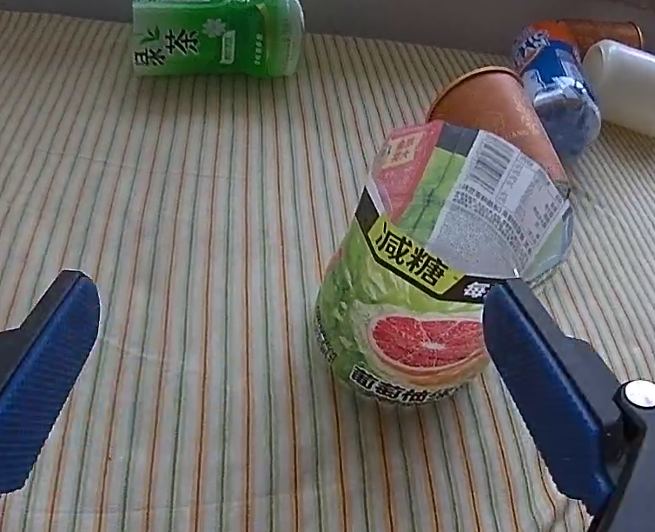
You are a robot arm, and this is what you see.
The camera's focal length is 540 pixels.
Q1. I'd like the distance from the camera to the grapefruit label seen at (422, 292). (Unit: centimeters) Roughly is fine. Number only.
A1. 17

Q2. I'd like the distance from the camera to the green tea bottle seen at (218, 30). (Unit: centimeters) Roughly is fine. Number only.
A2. 32

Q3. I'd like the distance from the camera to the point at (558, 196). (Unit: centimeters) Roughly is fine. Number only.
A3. 19

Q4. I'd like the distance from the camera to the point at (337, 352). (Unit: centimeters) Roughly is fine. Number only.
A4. 22

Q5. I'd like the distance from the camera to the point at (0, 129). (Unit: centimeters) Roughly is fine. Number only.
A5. 28

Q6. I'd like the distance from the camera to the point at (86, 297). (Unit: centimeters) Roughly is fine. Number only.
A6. 10

